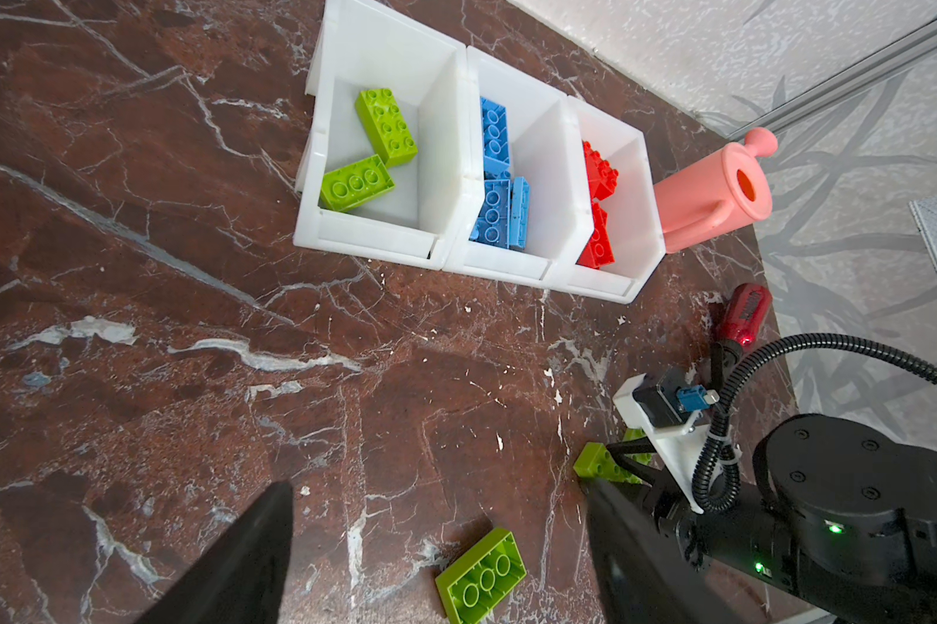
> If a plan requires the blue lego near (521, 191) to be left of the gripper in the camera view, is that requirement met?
No.
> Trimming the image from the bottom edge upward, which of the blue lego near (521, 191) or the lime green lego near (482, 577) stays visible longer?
The blue lego.
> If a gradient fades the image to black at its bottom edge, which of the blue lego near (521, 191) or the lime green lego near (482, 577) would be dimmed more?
The lime green lego.
